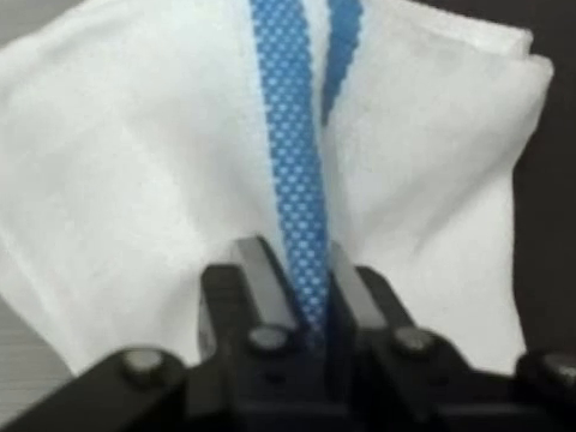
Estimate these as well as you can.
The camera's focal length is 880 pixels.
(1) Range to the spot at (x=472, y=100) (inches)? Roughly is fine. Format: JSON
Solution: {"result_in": 7}
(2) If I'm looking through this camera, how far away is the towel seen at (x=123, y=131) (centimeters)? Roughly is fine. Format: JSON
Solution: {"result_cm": 16}
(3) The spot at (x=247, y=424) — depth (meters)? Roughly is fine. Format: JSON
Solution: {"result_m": 0.10}
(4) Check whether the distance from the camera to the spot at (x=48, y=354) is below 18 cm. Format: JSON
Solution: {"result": false}
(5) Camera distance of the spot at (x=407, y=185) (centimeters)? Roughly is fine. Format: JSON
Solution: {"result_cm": 19}
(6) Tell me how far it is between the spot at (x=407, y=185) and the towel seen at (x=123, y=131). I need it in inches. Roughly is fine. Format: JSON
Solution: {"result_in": 2}
